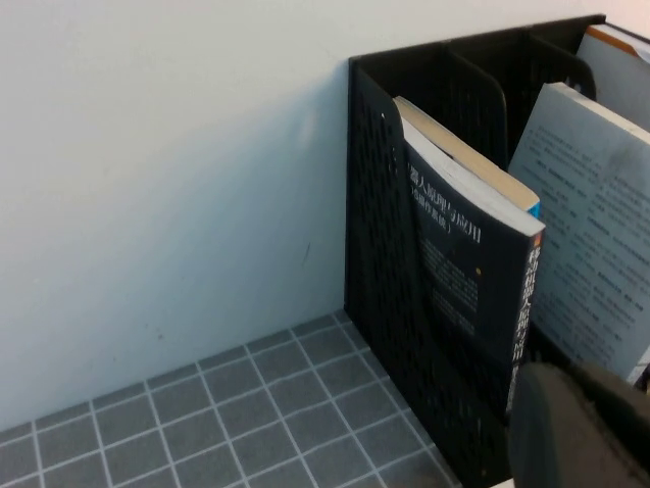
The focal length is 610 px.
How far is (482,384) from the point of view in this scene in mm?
448

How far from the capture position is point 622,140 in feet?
1.513

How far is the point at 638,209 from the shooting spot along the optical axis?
450 mm

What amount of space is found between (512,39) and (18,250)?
44.3cm

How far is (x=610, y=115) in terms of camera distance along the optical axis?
480 millimetres

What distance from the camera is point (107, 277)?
1.654 ft

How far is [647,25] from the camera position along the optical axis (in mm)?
629

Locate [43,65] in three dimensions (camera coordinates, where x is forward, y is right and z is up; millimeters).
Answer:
(390, -176, 112)

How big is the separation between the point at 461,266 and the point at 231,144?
0.205 m

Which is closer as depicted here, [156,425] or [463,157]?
[463,157]

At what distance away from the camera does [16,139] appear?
1.340 ft

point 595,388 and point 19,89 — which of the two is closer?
point 595,388

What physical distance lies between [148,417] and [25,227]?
20.9cm

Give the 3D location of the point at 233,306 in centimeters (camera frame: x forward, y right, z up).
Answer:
(59.1, -8.8, -6.1)

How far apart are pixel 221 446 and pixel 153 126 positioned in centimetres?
27.5

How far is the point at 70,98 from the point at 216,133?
0.354 feet

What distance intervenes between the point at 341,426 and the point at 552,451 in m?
0.486

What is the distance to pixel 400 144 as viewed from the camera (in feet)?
1.425

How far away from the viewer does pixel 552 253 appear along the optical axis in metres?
0.537

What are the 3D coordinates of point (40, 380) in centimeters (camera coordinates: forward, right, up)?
(53.0, -24.4, -11.7)

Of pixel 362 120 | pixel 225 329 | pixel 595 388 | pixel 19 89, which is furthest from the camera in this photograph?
pixel 225 329

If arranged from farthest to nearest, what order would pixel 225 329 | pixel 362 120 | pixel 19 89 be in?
pixel 225 329 > pixel 362 120 > pixel 19 89
